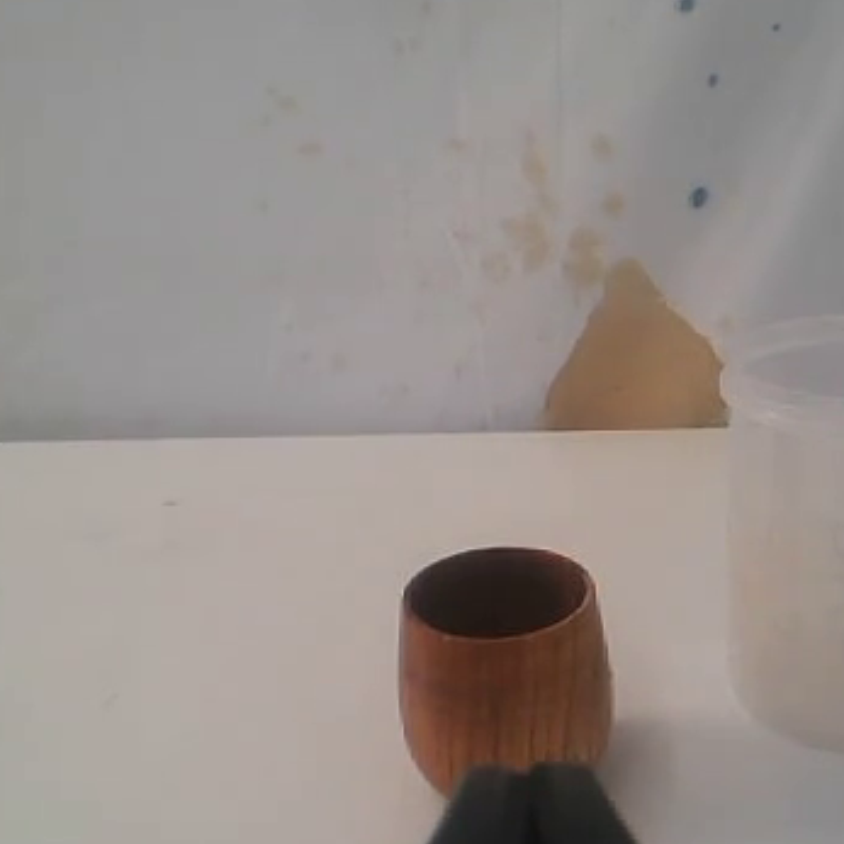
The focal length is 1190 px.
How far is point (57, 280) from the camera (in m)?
0.757
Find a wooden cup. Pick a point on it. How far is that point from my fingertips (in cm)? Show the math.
Where the fingertips would meet: at (523, 832), depth ≈ 12.0 cm
Wooden cup: at (504, 667), depth ≈ 36.8 cm
Ahead = object depth - fingertip depth = 36.8 - 12.0 = 24.8 cm
Right of the fingertips ≈ -0.2 cm
Down from the fingertips ≈ 1.6 cm
Straight-line distance = √(ahead² + right² + down²) = √(24.8² + (-0.2)² + 1.6²) = 24.9 cm
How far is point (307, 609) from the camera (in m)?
0.560
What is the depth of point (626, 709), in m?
0.472
